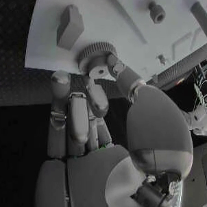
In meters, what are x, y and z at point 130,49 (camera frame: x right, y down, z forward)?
(0.044, -0.071, 0.138)

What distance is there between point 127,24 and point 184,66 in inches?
20.32

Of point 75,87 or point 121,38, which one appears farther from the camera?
point 75,87

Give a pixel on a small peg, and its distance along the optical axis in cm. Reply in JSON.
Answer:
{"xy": [156, 12], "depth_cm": 5.3}

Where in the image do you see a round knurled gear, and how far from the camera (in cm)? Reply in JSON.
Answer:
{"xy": [94, 55], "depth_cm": 11.0}

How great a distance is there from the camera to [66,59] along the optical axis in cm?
11.6

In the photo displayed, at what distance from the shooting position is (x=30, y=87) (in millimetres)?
142

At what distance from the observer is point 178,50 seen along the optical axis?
0.168 m

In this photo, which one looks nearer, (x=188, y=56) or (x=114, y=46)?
(x=114, y=46)

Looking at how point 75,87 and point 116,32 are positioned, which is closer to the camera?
point 116,32

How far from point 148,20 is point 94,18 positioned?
0.065 metres

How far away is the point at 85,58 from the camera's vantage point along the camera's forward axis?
0.109 m

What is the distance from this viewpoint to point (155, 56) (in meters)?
0.177

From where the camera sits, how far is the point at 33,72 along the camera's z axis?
117mm

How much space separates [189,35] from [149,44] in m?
0.111

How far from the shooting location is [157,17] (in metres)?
0.059

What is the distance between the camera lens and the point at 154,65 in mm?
228

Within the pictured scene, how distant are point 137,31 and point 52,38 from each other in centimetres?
10.6

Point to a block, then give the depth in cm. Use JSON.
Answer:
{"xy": [69, 24], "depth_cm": 4.9}

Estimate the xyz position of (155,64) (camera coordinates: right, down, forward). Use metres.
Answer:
(0.148, -0.087, 0.226)
